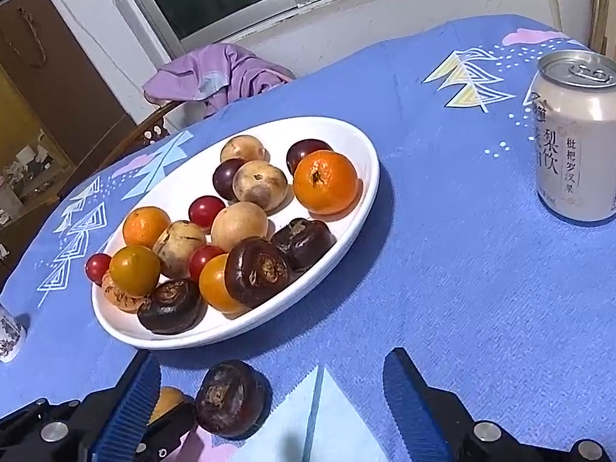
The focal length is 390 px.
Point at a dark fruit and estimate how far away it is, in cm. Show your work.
Position in the image: (258, 273)
Edges: (226, 289), (280, 253)
Size in the image = sqrt((280 - 226)**2 + (289 - 253)**2) = 65 px
Physical size ~ 3.7 cm
Depth = focal length * physical size / size in the image = 390 * 3.7 / 65 = 22.2 cm
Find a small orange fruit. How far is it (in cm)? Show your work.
Position in the image: (325, 182)
Edges: (293, 182), (359, 182)
Size in the image = 359 - 293 = 66 px
Physical size ~ 4.5 cm
Depth = focal length * physical size / size in the image = 390 * 4.5 / 66 = 26.6 cm
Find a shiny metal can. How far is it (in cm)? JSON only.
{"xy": [579, 94], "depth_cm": 13.4}
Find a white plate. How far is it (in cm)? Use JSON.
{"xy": [189, 182], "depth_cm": 39.8}
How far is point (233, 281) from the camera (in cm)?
21.1
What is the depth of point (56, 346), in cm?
34.3
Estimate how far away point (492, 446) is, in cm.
6.7
